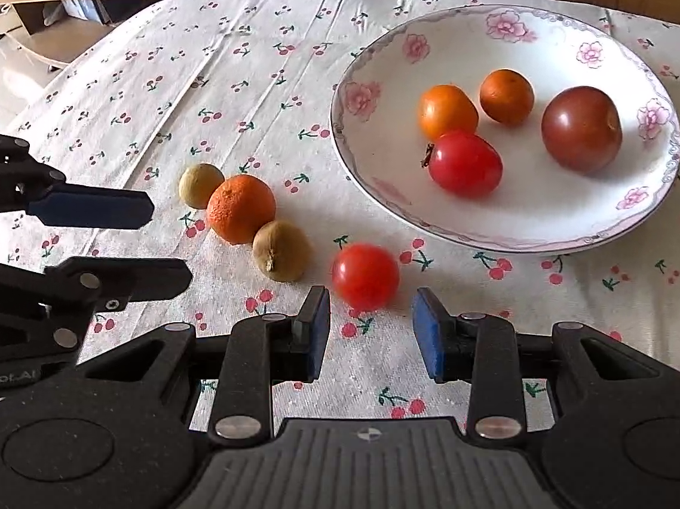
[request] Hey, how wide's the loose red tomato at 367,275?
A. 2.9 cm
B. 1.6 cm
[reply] A
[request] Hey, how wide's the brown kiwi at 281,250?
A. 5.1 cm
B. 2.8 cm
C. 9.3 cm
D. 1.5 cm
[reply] B
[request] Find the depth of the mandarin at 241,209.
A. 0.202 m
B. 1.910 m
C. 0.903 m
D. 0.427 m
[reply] A
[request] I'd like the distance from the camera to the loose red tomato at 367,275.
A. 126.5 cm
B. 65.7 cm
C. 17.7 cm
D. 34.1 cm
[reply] C
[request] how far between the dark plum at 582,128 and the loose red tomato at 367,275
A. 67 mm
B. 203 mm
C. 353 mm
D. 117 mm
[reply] D
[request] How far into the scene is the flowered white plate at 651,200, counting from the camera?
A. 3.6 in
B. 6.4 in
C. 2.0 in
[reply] B
